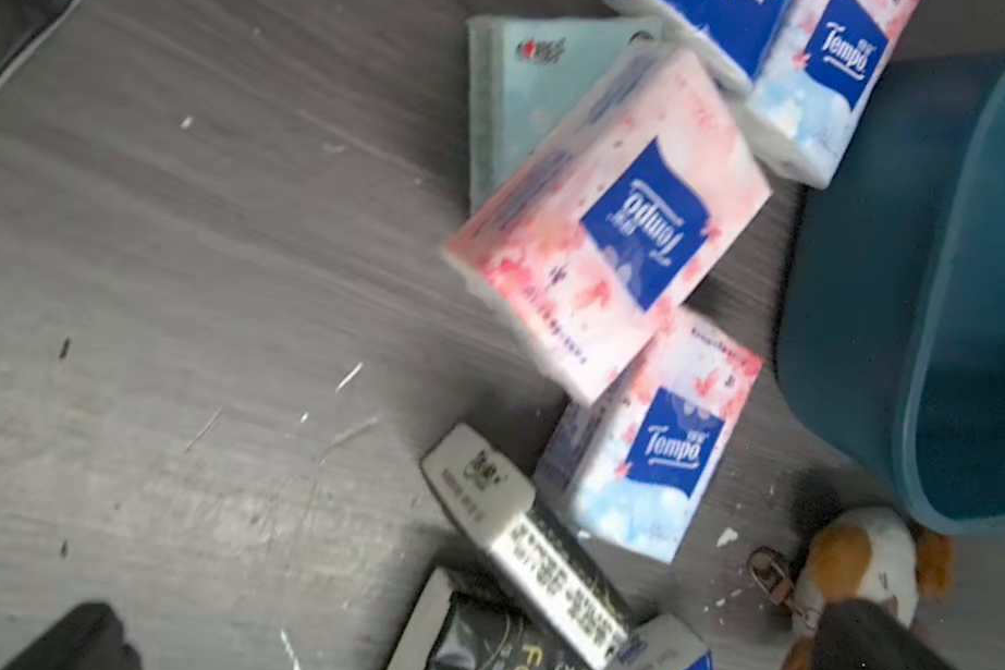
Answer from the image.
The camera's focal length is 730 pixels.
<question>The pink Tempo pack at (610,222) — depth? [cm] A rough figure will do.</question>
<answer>~17 cm</answer>
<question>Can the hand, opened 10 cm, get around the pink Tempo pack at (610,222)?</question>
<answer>Yes</answer>
